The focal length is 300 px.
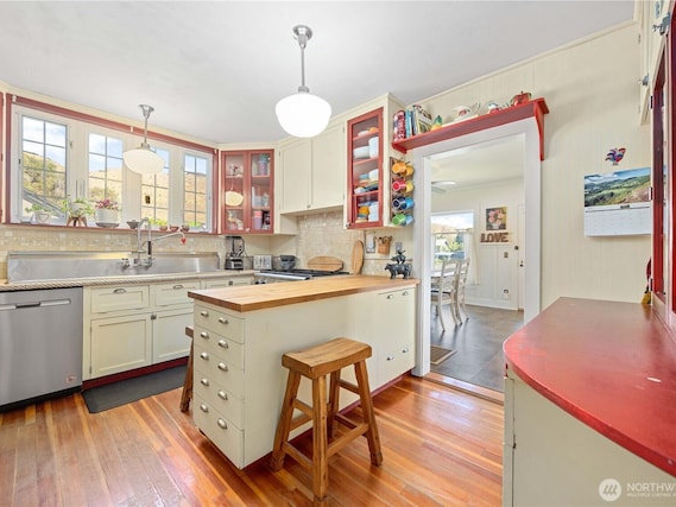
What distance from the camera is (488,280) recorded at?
575cm

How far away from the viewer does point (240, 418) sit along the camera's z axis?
4.54ft

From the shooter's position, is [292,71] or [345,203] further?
[345,203]

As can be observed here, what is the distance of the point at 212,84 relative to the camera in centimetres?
232

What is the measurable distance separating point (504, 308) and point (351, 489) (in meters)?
5.10

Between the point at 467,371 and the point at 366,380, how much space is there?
5.06 feet

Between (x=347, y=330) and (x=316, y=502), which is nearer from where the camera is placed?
(x=316, y=502)

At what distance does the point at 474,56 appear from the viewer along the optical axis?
6.76 ft

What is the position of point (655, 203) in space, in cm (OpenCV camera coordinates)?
(143, -23, 141)

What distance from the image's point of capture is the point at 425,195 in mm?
2603

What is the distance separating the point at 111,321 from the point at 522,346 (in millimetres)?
2754

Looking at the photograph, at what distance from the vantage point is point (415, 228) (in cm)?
264

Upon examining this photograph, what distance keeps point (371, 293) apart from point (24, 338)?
2370mm

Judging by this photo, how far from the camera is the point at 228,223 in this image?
3.61 meters

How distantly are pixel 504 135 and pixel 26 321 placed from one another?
11.5 ft

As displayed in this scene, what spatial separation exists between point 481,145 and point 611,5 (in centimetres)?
91

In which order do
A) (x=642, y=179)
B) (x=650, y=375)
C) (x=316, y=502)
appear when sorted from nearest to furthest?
(x=650, y=375)
(x=316, y=502)
(x=642, y=179)

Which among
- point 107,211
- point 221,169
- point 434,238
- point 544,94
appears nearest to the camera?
point 544,94

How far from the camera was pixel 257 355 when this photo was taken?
1.43m

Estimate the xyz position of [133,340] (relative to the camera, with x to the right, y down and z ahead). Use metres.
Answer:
(-1.71, 0.72, 2.43)

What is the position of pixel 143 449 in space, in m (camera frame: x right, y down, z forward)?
(-1.05, 1.05, 1.57)

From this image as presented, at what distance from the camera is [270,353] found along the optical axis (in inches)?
58.4
